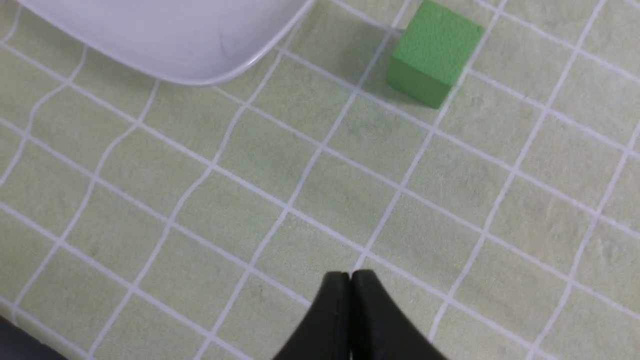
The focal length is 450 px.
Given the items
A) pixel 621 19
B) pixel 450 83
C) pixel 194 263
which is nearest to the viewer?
pixel 450 83

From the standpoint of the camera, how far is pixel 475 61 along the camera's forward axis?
25.9 centimetres

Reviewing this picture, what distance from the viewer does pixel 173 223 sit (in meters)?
0.246

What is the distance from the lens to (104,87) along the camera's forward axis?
260 mm

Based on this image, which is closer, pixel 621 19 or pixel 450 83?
pixel 450 83

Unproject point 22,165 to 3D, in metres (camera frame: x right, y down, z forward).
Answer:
(-0.171, -0.013, 0.253)

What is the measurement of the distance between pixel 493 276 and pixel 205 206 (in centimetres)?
15.8

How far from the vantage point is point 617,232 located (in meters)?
0.241

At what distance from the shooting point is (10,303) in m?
0.240

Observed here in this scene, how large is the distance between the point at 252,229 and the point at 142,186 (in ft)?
0.215

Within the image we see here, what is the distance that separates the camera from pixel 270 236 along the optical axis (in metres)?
0.244

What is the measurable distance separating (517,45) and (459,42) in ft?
0.188

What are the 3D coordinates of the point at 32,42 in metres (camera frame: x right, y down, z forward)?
(-0.174, -0.085, 0.266)

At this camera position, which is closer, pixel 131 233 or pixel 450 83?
pixel 450 83

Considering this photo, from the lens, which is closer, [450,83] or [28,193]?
[450,83]

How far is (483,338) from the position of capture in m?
0.233

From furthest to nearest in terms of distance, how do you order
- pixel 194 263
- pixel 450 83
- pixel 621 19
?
pixel 621 19 → pixel 194 263 → pixel 450 83

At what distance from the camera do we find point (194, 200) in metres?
0.248

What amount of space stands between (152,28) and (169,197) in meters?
0.098

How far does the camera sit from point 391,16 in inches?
10.42

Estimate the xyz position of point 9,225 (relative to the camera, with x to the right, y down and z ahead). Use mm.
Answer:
(-174, 20, 248)

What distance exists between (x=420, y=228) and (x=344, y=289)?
14.8cm

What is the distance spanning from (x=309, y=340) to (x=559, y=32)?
9.97 inches
